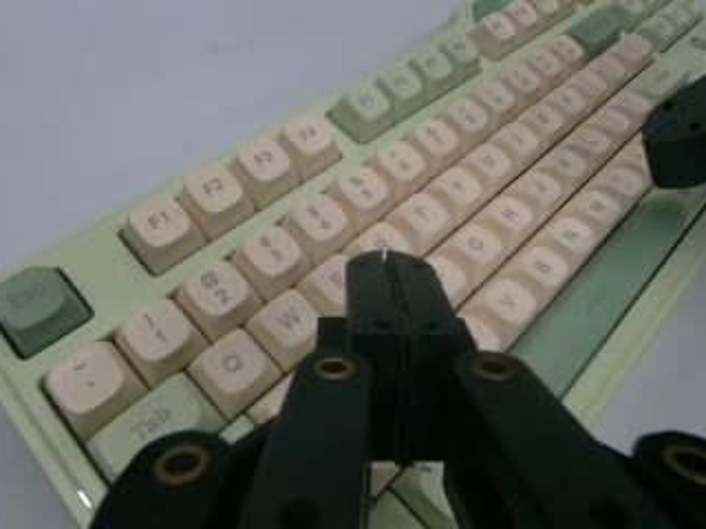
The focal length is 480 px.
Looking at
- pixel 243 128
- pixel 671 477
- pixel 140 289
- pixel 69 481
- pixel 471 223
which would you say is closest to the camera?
pixel 671 477

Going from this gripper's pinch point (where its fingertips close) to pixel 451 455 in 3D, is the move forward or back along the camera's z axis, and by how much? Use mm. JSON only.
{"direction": "back", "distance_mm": 41}

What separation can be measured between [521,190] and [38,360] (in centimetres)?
15.6

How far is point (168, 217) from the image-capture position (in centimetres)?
13.5

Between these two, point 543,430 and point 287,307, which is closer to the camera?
point 543,430

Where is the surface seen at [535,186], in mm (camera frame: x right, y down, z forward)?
(64, -28, 171)

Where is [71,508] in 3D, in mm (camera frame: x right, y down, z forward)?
(-63, 54, 104)

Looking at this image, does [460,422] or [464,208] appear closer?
[460,422]

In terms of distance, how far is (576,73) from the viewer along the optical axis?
0.695 ft

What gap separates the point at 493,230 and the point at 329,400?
0.11 m

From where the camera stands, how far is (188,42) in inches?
9.61

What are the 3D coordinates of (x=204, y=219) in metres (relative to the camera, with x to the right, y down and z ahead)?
(-0.044, -0.013, 0.140)

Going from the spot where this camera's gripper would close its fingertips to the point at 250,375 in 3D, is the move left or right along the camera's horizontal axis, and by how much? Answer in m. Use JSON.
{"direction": "left", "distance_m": 0.031}

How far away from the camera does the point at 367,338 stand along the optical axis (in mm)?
74

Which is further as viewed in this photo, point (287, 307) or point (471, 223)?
point (471, 223)

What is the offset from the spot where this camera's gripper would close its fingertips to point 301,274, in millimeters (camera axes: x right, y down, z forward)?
(-20, -5, 27)

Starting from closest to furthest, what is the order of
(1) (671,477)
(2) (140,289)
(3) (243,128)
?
1. (1) (671,477)
2. (2) (140,289)
3. (3) (243,128)

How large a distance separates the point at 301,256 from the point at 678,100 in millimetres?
121

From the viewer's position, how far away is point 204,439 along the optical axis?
0.06 m

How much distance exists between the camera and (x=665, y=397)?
0.16 metres

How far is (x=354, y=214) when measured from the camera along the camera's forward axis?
0.498 ft

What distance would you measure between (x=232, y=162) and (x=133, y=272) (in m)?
0.05

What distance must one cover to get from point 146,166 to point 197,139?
0.03m

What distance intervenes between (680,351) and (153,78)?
0.822 ft

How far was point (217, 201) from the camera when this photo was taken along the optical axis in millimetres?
141

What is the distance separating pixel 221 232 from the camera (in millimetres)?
145

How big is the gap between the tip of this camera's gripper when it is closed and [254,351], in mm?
35
